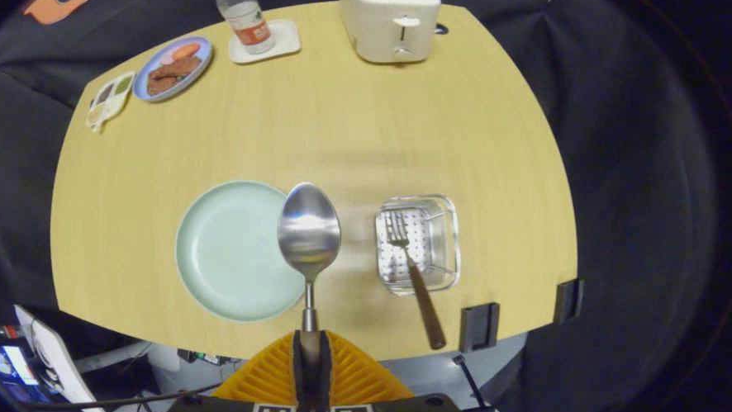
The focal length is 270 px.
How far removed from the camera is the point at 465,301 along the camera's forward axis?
317 millimetres

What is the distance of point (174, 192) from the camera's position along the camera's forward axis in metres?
0.335

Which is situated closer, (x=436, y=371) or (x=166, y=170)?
(x=166, y=170)

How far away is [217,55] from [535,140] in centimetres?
64.3

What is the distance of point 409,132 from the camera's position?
373mm

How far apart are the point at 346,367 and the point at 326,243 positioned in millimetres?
73

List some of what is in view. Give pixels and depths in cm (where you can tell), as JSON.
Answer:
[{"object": "table", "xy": [316, 122], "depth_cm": 37.0}, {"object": "pale green plate", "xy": [225, 250], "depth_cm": 31.8}, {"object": "wire cutlery holder", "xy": [419, 243]}]

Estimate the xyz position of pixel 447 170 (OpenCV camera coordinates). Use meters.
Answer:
(0.116, -0.057, 0.361)

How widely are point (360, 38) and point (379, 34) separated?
38 mm

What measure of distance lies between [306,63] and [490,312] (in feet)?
1.741

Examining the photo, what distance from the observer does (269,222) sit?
0.329 meters

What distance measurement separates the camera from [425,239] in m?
0.332

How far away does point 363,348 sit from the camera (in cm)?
30.1

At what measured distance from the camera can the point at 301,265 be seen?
135mm

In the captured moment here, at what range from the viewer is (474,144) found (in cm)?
37.5

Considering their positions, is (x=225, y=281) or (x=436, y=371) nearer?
(x=225, y=281)

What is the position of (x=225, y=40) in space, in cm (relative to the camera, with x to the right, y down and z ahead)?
(-28.2, -43.6, 41.4)
